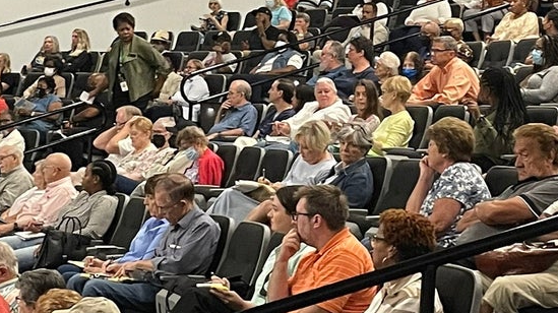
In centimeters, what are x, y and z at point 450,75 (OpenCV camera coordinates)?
(108, -51, 729)

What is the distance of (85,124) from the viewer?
356 inches

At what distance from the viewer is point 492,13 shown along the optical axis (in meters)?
10.1

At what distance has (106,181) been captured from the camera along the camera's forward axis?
6.55m

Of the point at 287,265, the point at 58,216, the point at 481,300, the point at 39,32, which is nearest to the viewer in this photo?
the point at 481,300

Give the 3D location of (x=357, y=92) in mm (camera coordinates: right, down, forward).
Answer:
(458, -372, 6781)

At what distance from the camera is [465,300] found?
313 centimetres

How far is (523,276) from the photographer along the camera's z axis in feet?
11.4

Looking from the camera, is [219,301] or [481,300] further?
[219,301]

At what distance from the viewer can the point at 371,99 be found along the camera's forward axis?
6771mm

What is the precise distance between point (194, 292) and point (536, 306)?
4.29 ft

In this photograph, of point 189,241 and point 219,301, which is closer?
point 219,301

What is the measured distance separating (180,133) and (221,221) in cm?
195

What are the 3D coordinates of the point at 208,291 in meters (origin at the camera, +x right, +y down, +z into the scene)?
(-0.25, 0.48, 4.18)

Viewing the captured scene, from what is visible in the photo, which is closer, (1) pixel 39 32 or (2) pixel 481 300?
(2) pixel 481 300

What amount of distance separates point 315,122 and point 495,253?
2.37 m

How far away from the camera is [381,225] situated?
3.40 metres

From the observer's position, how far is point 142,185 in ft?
22.2

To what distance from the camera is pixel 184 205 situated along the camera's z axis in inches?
202

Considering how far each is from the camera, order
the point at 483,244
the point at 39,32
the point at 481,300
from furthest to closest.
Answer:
the point at 39,32 > the point at 481,300 > the point at 483,244

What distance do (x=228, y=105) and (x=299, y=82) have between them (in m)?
0.64

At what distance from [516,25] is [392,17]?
221cm

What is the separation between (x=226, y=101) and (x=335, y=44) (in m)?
0.91
